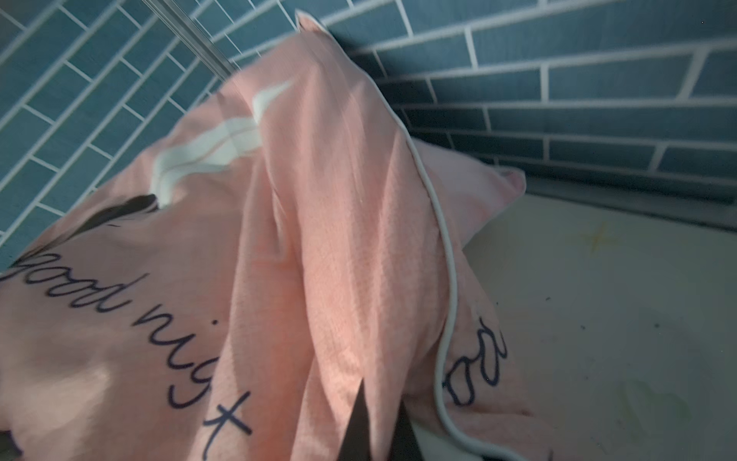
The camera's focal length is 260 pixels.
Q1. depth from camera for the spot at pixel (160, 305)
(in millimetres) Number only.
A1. 157

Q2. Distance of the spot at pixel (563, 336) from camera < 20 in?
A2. Yep.

